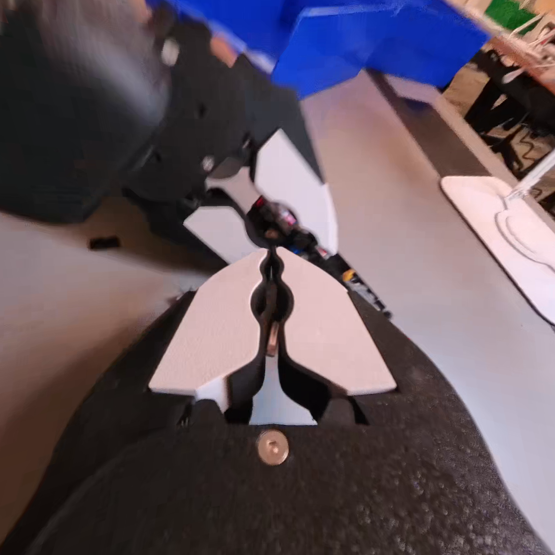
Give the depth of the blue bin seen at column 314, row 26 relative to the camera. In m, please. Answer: 0.250 m.
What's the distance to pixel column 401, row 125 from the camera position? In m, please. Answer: 0.417 m.
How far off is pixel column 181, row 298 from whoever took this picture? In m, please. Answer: 0.093 m.
